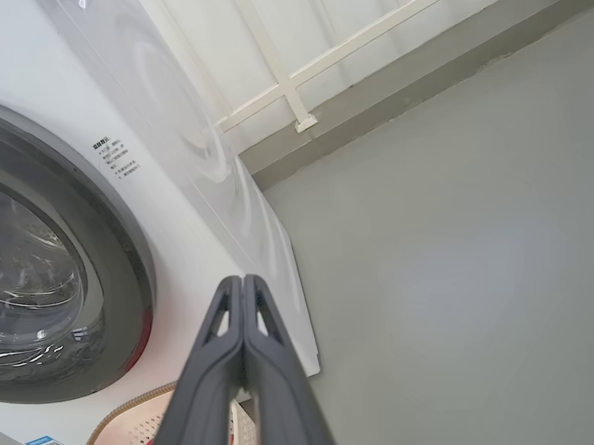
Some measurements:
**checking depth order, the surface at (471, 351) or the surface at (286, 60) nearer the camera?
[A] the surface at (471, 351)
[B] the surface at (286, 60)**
A

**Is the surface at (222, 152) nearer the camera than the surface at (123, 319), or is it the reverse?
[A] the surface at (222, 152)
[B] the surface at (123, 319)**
B

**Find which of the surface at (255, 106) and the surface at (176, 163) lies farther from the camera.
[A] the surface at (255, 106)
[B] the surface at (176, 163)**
A

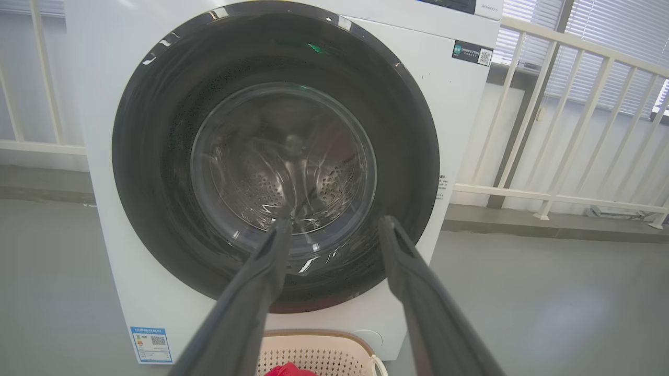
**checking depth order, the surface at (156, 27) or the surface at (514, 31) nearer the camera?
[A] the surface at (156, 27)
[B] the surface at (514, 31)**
A

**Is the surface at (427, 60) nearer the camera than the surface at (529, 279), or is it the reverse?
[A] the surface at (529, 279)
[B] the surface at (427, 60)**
B

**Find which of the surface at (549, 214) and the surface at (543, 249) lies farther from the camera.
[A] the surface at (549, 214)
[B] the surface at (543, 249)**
A

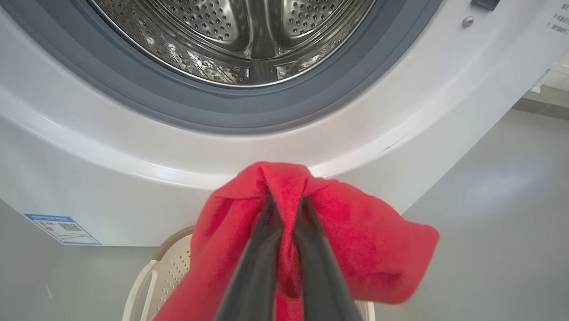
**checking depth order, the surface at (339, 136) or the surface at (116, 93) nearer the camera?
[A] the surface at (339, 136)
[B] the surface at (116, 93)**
B

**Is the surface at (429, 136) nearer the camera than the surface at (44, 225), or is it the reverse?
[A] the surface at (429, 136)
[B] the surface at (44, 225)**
A

